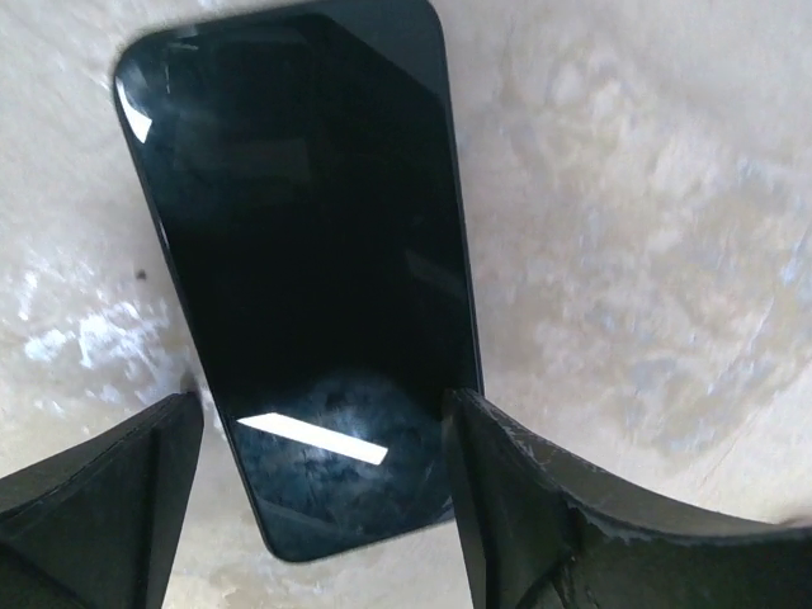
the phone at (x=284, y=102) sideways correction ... left: 0.7 cm
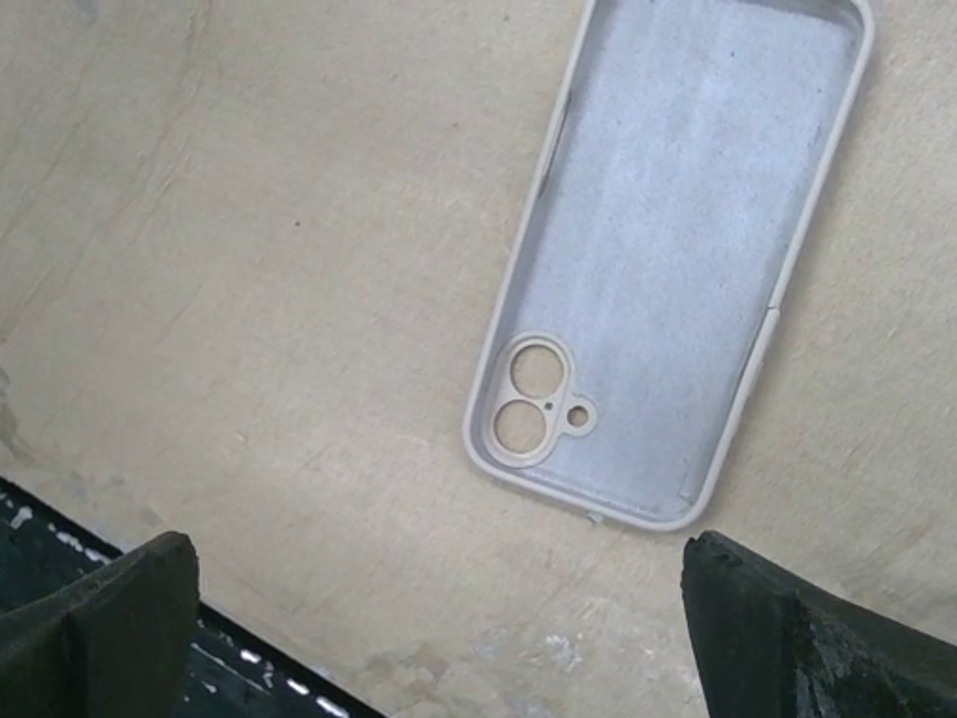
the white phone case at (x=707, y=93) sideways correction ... right: 7.4 cm
